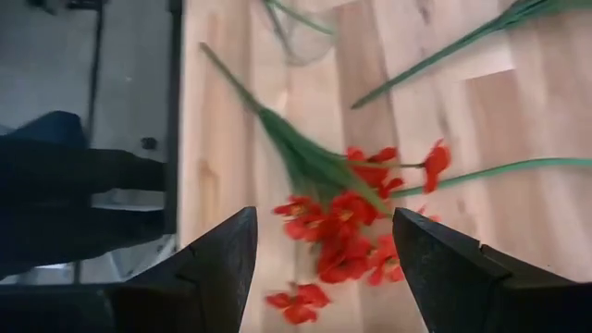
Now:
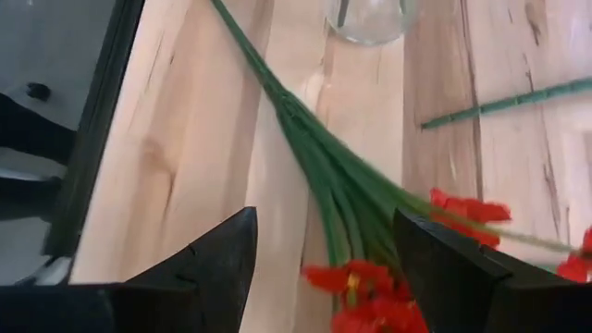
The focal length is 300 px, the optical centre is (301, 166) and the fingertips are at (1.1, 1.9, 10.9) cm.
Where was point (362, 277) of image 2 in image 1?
[302, 204]
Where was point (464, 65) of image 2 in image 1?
[377, 56]
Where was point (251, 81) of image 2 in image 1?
[247, 110]
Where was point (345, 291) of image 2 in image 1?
[293, 213]
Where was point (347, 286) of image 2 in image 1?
[294, 211]
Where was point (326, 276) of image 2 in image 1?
[283, 208]
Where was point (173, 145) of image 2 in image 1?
[213, 159]
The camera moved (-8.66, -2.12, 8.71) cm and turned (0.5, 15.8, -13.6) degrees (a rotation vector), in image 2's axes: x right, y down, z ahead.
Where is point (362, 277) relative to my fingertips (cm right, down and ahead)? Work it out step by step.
Match in image 1: (302, 204)
Lens distortion: small
Without the rotation = (302, 204) rotated by (-0.5, -15.8, 13.6) degrees = (208, 197)
Disparity in x = 208 - 362 = -154 px
Pixels from centre = 208 - 301 = -93 px
Depth = (focal length · move right - pixels from centre · move ahead) / disparity = (300 · (-8.66) - (-93) · 8.71) / (-154) = (-2598 - (-810.03)) / (-154) = -1787.97 / (-154) = 11.6 cm
Right of the camera = (x - centre x) · depth / focal length = (362 - 301) · 11.6 / 300 = 2.4 cm
Down from the camera = (y - centre y) · depth / focal length = (277 - 166) · 11.6 / 300 = 4.3 cm
Offset = (right, down, depth) - fingertips = (2.4, 4.3, 11.6) - (1.1, 1.9, 10.9) = (1.3, 2.4, 0.7) cm
Would closing now pinch that exact spot? no
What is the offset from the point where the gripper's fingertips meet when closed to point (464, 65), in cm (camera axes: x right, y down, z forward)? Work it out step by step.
Match in image 1: (377, 56)
Lens distortion: small
Without the rotation = (377, 56) rotated by (-0.5, -15.8, 13.6) degrees = (316, 74)
Disparity in x = 316 - 464 = -148 px
Pixels from centre = 316 - 301 = 15 px
Depth = (focal length · move right - pixels from centre · move ahead) / disparity = (300 · (-8.66) - 15 · 8.71) / (-148) = (-2598 - 130.65) / (-148) = -2728.65 / (-148) = 18.4 cm
Right of the camera = (x - centre x) · depth / focal length = (464 - 301) · 18.4 / 300 = 10.0 cm
Down from the camera = (y - centre y) · depth / focal length = (65 - 166) · 18.4 / 300 = -6.2 cm
Offset = (right, down, depth) - fingertips = (10.0, -6.2, 18.4) - (1.1, 1.9, 10.9) = (8.9, -8.1, 7.5) cm
Would closing now pinch that exact spot? no
